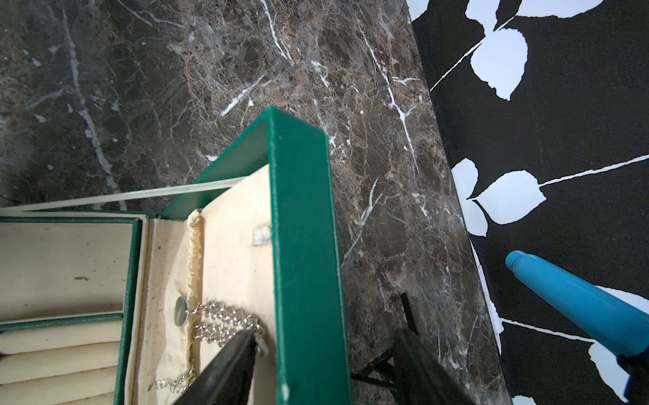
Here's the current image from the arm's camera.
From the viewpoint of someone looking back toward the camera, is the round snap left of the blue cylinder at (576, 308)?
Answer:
no
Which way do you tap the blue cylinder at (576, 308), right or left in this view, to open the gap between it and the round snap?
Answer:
right
